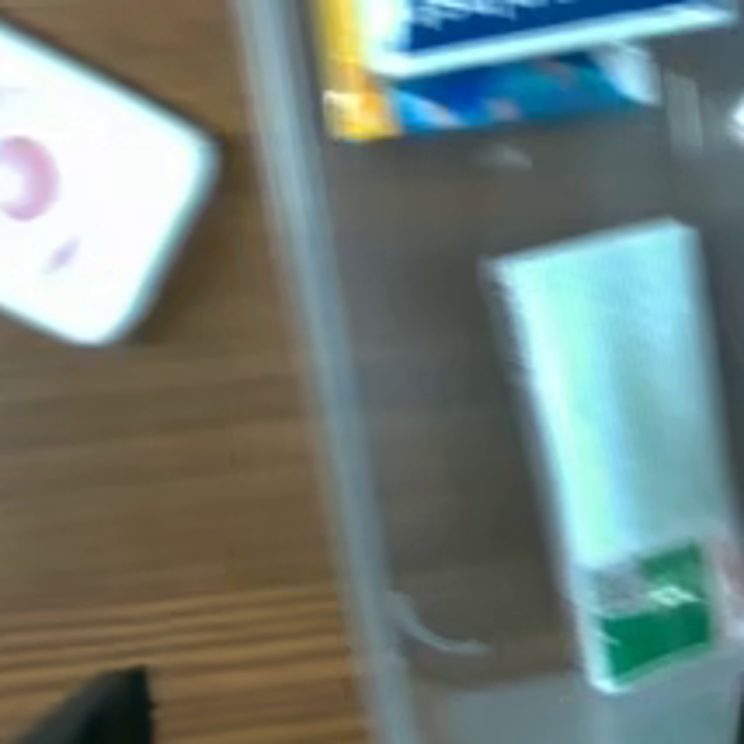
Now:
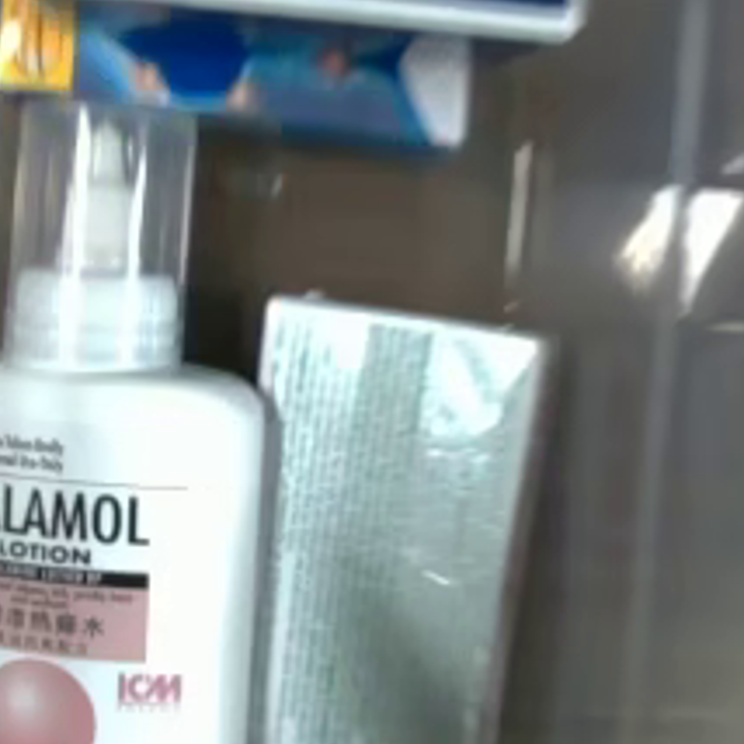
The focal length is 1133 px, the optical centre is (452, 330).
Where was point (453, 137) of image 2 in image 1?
[639, 101]
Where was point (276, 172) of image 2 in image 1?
[510, 152]
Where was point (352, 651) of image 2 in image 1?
[645, 465]
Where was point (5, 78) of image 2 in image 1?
[344, 132]
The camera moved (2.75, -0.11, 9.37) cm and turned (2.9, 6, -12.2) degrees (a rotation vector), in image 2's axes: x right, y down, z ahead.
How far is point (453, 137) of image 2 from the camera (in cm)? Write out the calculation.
Match in image 1: (639, 101)
Lens distortion: small
Corrected for the turn = (639, 101) rotated by (-2.9, -6, 12.2) degrees = (556, 194)
Parallax in x = 556 - 453 = 103 px
Pixels from centre = 556 - 452 = 104 px
Depth = (focal length · move right - pixels from centre · move ahead) / parallax = (1133 · 2.75 - 104 · 9.37) / 103 = (3115.75 - 974.48) / 103 = 2141.27 / 103 = 20.8 cm
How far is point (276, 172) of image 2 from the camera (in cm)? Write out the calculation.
Match in image 1: (510, 152)
Lens distortion: small
Corrected for the turn = (510, 152) rotated by (-2.9, -6, 12.2) degrees = (422, 214)
Parallax in x = 422 - 276 = 146 px
Pixels from centre = 422 - 452 = -30 px
Depth = (focal length · move right - pixels from centre · move ahead) / parallax = (1133 · 2.75 - (-30) · 9.37) / 146 = (3115.75 - (-281.1)) / 146 = 3396.85 / 146 = 23.3 cm
